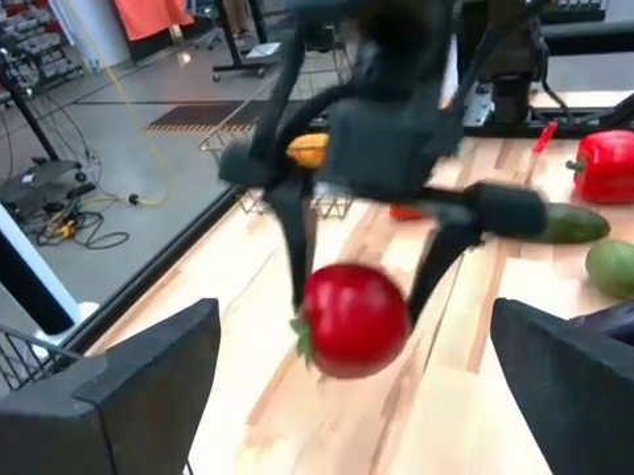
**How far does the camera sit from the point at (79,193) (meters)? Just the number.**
2.896

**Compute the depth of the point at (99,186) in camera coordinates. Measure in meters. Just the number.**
2.951

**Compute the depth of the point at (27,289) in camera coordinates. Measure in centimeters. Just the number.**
161.8

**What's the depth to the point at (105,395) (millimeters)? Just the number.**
61

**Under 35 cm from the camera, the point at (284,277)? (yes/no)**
no

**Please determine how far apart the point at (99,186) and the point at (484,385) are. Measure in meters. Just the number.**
3.111

